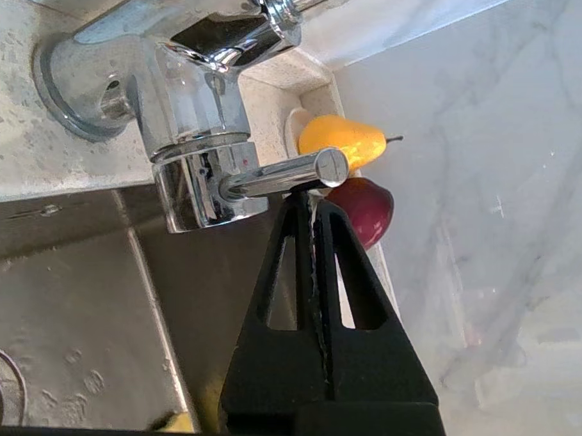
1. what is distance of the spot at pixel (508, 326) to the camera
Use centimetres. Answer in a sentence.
The distance between the lens and the spot at pixel (508, 326) is 52.0 centimetres.
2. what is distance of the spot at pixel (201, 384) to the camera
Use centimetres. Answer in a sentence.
The distance between the lens and the spot at pixel (201, 384) is 50.8 centimetres.
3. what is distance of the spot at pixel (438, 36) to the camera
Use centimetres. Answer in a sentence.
The distance between the lens and the spot at pixel (438, 36) is 50.7 centimetres.
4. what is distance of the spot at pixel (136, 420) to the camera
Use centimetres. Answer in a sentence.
The distance between the lens and the spot at pixel (136, 420) is 42.5 centimetres.
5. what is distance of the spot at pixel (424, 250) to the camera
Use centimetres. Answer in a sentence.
The distance between the lens and the spot at pixel (424, 250) is 54.3 centimetres.
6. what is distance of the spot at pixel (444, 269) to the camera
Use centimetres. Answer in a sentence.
The distance between the lens and the spot at pixel (444, 269) is 53.8 centimetres.
